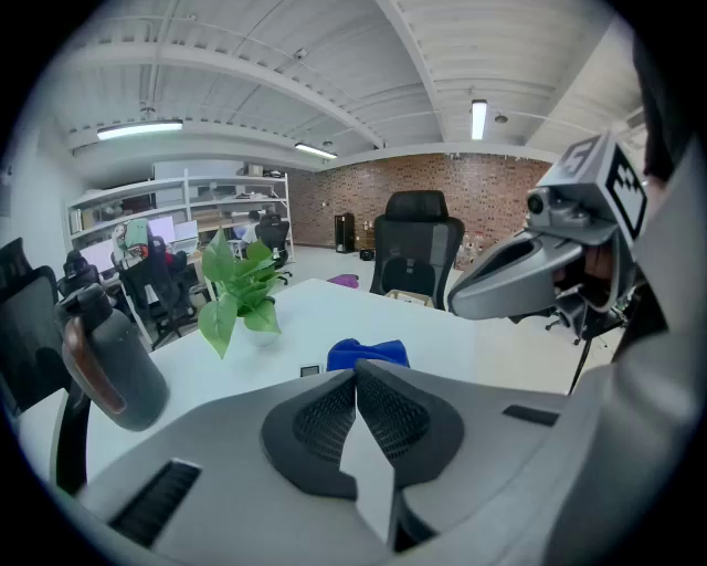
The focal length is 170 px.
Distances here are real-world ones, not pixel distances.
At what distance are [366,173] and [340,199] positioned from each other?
3.350 ft

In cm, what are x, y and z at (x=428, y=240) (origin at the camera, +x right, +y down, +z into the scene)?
(39.7, -21.5, 85.8)

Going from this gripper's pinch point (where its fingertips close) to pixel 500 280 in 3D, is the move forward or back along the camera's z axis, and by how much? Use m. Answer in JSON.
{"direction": "back", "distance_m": 0.019}

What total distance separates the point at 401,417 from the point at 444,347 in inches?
11.88

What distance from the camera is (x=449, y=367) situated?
0.864 ft

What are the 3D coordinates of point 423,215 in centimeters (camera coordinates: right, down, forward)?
(37.2, -35.4, 84.2)

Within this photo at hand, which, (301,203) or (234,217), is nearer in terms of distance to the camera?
(234,217)

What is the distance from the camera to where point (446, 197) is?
319.0 centimetres

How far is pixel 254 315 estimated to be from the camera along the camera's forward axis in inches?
10.57

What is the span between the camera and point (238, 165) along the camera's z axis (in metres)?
3.00

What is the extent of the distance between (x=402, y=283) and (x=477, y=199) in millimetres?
3460

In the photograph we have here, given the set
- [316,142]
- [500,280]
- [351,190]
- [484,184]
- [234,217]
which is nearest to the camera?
[500,280]

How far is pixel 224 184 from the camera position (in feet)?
7.41

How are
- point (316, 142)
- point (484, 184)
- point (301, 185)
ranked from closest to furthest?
1. point (484, 184)
2. point (316, 142)
3. point (301, 185)

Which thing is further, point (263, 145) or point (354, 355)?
point (263, 145)

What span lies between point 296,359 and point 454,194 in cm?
413.1

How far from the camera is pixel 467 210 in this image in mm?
3055

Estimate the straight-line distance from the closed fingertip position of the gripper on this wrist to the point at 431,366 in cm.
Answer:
23.3

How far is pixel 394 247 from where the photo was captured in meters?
0.97

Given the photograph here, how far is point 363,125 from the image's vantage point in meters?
2.48

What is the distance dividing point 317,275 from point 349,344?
270.6 cm

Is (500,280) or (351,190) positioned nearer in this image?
(500,280)

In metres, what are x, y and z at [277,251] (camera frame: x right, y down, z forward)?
(-1.130, -0.406, 2.265)

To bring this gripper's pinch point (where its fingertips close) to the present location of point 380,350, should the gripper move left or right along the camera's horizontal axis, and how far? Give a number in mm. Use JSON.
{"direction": "right", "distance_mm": 37}

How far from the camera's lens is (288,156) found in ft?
10.95

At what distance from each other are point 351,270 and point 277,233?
1530 millimetres

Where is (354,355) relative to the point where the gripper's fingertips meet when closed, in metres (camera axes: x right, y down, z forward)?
(-0.011, 0.077, 0.160)
